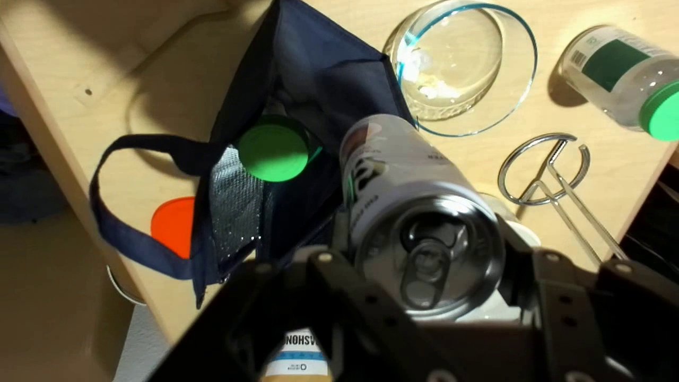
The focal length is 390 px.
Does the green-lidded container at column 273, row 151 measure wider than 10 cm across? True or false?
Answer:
false
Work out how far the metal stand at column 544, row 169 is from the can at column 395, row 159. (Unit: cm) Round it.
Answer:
53
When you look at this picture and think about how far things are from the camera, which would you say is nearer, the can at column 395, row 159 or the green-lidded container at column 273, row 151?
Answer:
can
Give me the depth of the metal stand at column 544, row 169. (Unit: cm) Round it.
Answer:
61
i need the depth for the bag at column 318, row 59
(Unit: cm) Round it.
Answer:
40
